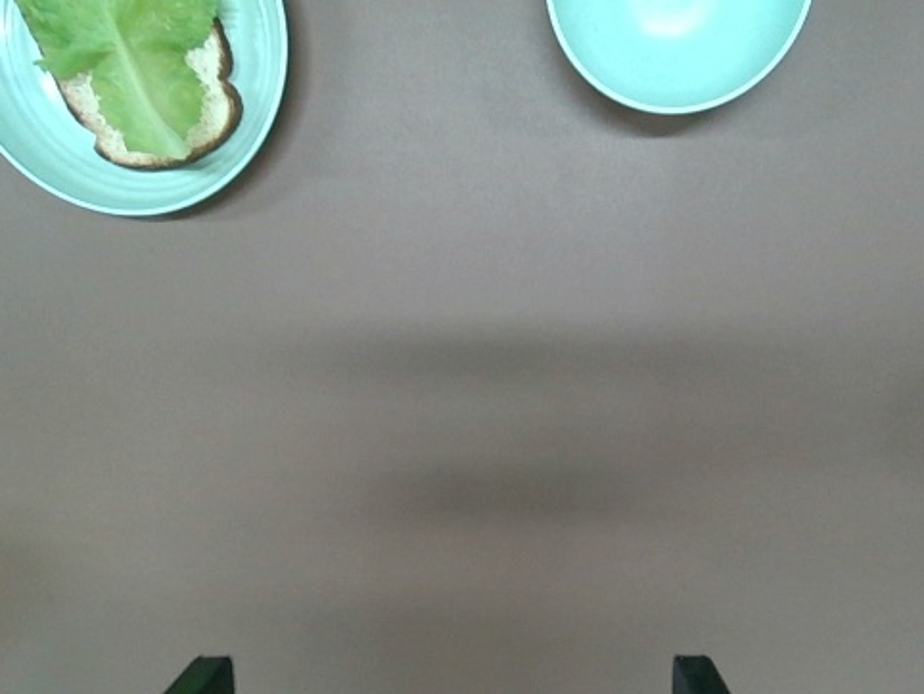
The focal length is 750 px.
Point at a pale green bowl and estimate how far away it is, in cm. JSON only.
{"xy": [673, 14], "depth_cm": 41.6}
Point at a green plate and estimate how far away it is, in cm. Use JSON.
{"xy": [18, 106], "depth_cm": 44.5}
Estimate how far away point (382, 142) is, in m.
0.45
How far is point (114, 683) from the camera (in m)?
0.55
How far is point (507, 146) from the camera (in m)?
0.45
